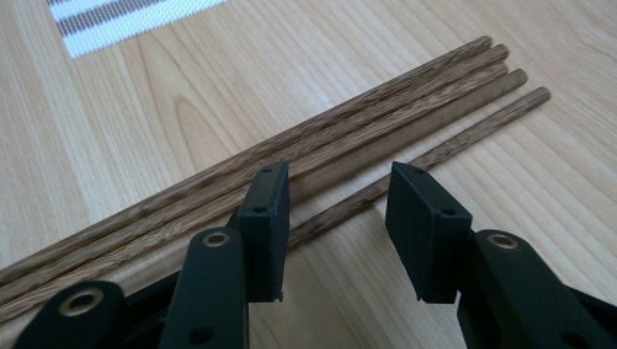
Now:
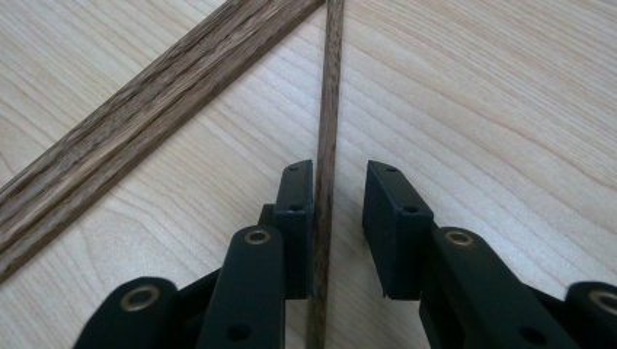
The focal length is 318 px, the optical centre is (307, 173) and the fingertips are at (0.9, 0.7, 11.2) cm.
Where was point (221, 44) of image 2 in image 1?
[418, 102]
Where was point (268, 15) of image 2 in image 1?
[467, 87]
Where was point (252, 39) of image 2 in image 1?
[449, 107]
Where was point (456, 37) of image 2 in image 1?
out of view
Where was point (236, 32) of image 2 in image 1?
[434, 95]
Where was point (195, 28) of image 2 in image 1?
[394, 80]
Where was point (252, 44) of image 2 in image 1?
[448, 111]
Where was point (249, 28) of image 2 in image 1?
[447, 95]
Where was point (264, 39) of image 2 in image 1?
[461, 110]
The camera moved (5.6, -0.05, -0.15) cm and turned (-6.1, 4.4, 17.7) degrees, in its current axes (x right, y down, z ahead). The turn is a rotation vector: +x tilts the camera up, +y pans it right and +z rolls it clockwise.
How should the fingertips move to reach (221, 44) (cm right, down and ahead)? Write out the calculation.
Same point in image 1: (418, 102)
Lens distortion: small
With the camera's turn undone = (418, 102) rotated by (6.1, -4.4, -17.7) degrees = (363, 40)
Shift in x = 363 - 221 = 142 px
Pixels from centre = 363 - 307 = 56 px
Depth = (focal length * move right - pixels from centre * move ahead) / shift = (318 * 5.6 - 56 * (-0.15)) / 142 = (1780.8 - (-8.4)) / 142 = 1789.2 / 142 = 12.6 cm
Right of the camera = (x - centre x) * depth / focal length = (221 - 307) * 12.6 / 318 = -3.4 cm
Down from the camera = (y - centre y) * depth / focal length = (44 - 173) * 12.6 / 318 = -5.1 cm
Offset = (right, down, depth) - fingertips = (-3.4, -5.1, 12.6) - (0.9, 0.7, 11.2) = (-4.3, -5.8, 1.4) cm
Would the fingertips close on that exact spot? no
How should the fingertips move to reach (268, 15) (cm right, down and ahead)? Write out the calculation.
Same point in image 1: (467, 87)
Lens distortion: small
With the camera's turn undone = (467, 87) rotated by (6.1, -4.4, -17.7) degrees = (405, 11)
Shift in x = 405 - 268 = 137 px
Pixels from centre = 405 - 307 = 98 px
Depth = (focal length * move right - pixels from centre * move ahead) / shift = (318 * 5.6 - 98 * (-0.15)) / 137 = (1780.8 - (-14.7)) / 137 = 1795.5 / 137 = 13.1 cm
Right of the camera = (x - centre x) * depth / focal length = (268 - 307) * 13.1 / 318 = -1.6 cm
Down from the camera = (y - centre y) * depth / focal length = (15 - 173) * 13.1 / 318 = -6.5 cm
Offset = (right, down, depth) - fingertips = (-1.6, -6.5, 13.1) - (0.9, 0.7, 11.2) = (-2.5, -7.2, 1.9) cm
Would the fingertips close on that exact spot? no
